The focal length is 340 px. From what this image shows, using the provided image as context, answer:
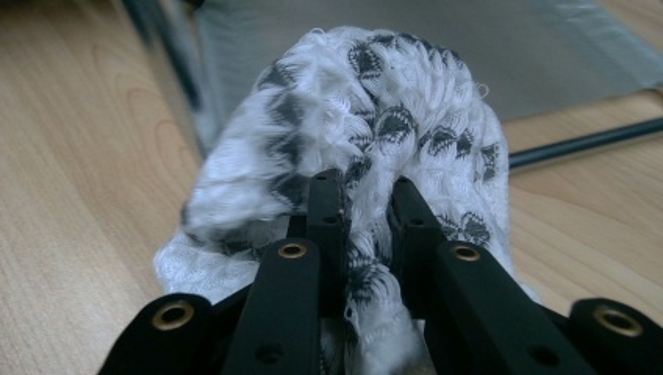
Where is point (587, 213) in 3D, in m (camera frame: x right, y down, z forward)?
(0.121, 0.012, 0.159)

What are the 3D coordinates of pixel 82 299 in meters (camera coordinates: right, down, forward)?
(-0.091, 0.041, 0.124)

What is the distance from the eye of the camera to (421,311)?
8.0 centimetres

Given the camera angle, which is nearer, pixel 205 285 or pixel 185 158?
pixel 205 285

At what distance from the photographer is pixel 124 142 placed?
161 millimetres

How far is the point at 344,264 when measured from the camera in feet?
0.269

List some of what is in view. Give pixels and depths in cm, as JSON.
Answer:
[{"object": "sock", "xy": [368, 110], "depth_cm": 10.3}]

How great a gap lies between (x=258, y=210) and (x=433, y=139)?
0.060m

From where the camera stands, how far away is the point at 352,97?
0.339 ft

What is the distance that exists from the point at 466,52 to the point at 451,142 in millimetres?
135

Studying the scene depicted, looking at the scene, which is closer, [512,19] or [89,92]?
[89,92]

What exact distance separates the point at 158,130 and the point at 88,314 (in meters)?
0.086

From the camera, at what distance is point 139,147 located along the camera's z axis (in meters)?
0.160

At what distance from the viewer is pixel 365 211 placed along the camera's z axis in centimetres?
9.2

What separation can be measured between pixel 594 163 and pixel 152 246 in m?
0.216

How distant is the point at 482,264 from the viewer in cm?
6.8

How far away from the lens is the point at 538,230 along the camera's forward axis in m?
0.153
